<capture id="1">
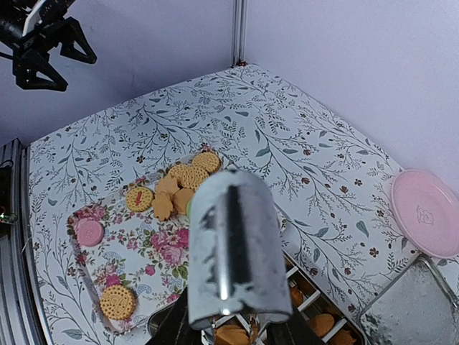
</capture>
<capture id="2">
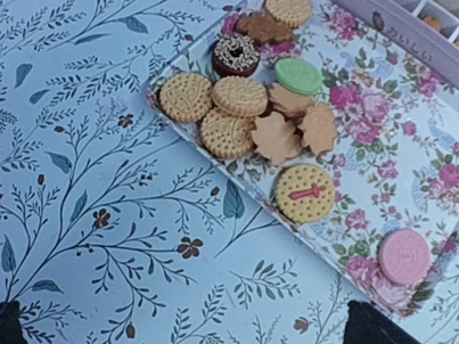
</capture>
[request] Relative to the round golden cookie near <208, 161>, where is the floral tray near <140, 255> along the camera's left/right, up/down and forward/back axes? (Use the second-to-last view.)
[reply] 8.7 cm to the left; 13.4 cm down; 10.8 cm back
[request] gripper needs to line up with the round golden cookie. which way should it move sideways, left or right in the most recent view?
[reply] Right
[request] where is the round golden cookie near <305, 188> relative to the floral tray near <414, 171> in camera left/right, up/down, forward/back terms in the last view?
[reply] 10.3 cm to the left; 1.1 cm down; 0.1 cm forward
